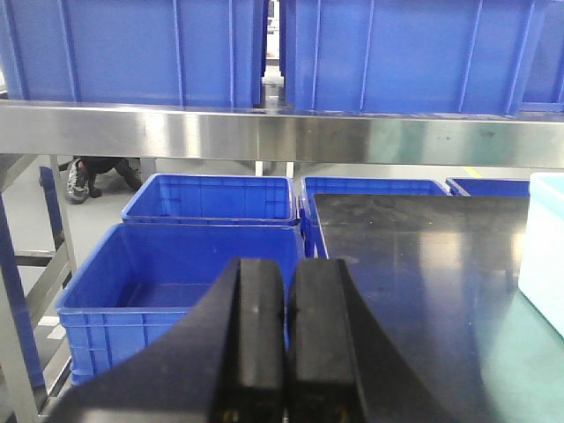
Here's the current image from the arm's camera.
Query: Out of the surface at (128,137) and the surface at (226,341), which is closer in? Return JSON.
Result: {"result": "surface at (226,341)"}
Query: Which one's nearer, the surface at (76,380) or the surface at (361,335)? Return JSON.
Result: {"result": "surface at (361,335)"}
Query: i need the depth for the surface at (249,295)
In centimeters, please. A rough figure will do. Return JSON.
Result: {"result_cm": 10}
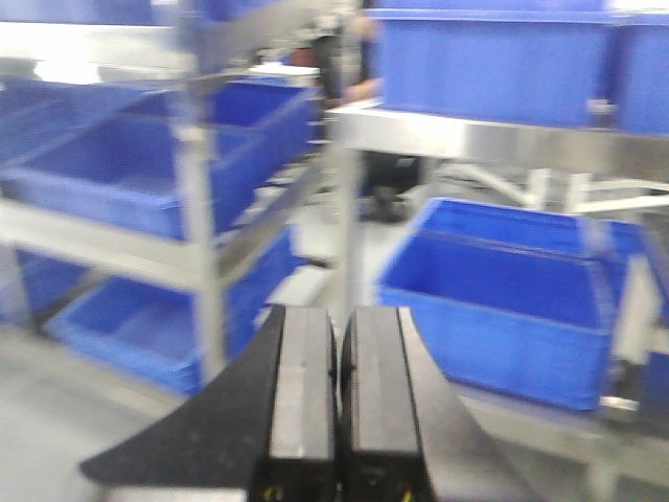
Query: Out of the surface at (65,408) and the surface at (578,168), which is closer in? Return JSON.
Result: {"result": "surface at (578,168)"}
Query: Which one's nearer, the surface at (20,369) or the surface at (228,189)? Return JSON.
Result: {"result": "surface at (228,189)"}
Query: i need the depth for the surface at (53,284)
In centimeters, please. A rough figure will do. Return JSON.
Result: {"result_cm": 155}
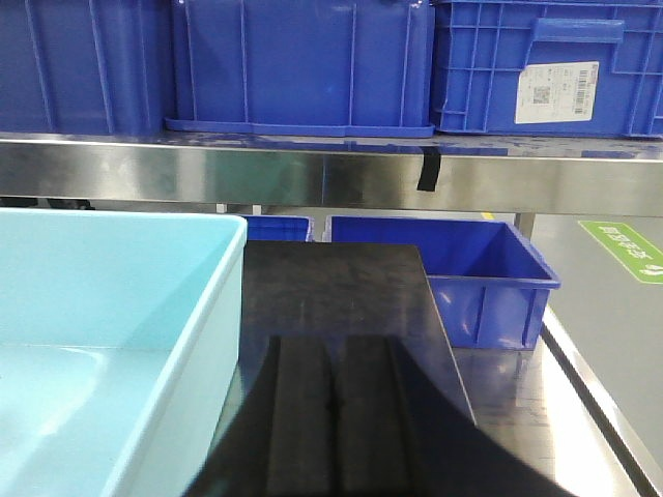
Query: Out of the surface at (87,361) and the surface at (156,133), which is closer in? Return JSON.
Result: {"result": "surface at (87,361)"}
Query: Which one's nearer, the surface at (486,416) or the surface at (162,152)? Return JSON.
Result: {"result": "surface at (162,152)"}
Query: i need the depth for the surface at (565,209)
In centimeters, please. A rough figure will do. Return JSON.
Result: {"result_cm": 54}
